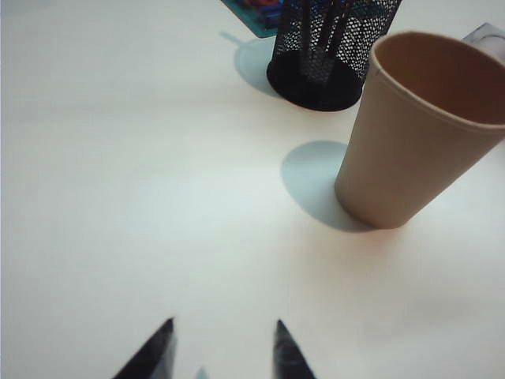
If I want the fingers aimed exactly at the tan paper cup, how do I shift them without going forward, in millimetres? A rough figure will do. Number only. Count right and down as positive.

(79, -33)

